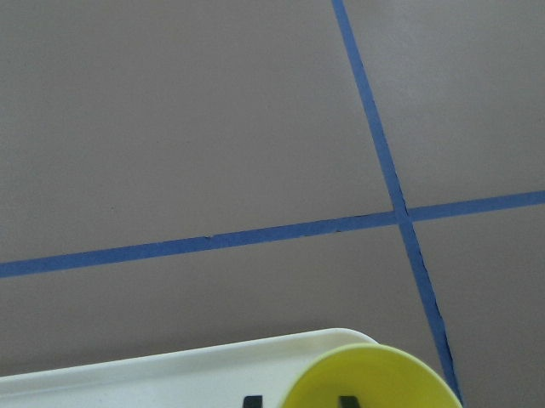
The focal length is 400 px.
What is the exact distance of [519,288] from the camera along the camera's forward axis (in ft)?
0.848

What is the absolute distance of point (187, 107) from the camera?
30.5 centimetres

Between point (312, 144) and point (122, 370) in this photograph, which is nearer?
point (122, 370)

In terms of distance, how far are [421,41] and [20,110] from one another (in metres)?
0.329

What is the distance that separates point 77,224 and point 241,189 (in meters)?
0.111

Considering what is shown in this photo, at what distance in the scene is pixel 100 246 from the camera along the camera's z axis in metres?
0.258

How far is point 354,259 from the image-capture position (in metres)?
0.262

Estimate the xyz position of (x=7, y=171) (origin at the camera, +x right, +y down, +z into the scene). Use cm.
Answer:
(-18.7, -2.5, 27.7)

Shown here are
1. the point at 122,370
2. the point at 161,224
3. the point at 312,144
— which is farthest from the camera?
the point at 312,144

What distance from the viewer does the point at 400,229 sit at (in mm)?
272

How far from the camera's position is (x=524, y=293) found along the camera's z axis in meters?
0.257

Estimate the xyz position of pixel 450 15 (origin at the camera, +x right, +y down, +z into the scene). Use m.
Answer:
(0.161, -0.173, 0.356)

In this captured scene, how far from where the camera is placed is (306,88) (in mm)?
317

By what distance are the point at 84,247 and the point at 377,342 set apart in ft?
0.640

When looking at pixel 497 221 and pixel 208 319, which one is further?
pixel 497 221

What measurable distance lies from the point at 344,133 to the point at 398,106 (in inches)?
2.07

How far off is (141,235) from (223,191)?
0.062m

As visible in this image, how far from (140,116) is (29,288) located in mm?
141

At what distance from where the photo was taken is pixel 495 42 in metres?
0.346

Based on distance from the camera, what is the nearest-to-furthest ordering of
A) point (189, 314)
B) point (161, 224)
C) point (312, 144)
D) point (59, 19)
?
point (189, 314)
point (161, 224)
point (312, 144)
point (59, 19)

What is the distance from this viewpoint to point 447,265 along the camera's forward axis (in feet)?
0.862

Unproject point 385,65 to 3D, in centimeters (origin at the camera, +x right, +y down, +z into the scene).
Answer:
(9.4, -11.8, 33.0)
